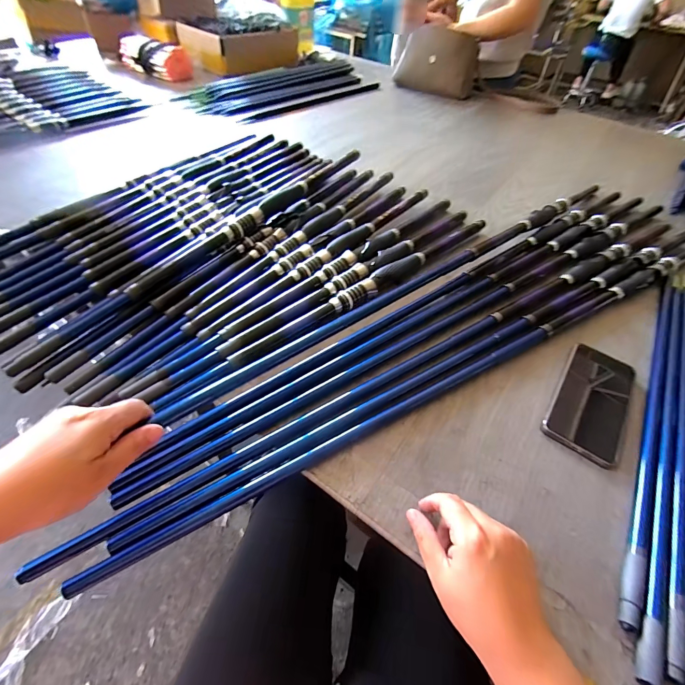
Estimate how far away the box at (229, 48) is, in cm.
131.0
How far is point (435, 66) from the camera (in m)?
1.143
